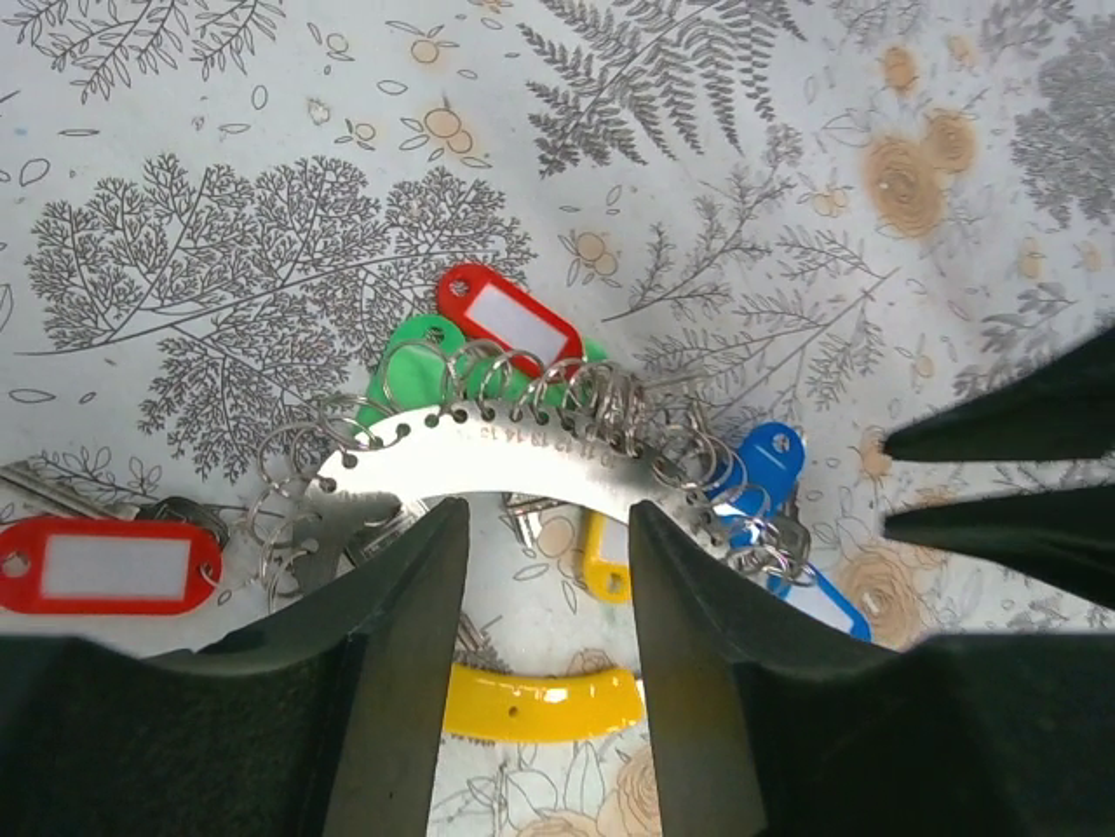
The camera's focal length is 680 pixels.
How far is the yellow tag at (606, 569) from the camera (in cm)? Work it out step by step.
Real size: about 2.5 cm
Opposite edges: (606, 517), (606, 602)
Size in the image = 602 - 517 = 85 px
Distance from the camera = focal length * real size / size in the image = 680 * 2.5 / 85 = 20.0 cm
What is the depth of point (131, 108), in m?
0.18
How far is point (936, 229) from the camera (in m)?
0.28
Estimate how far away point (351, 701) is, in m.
0.07
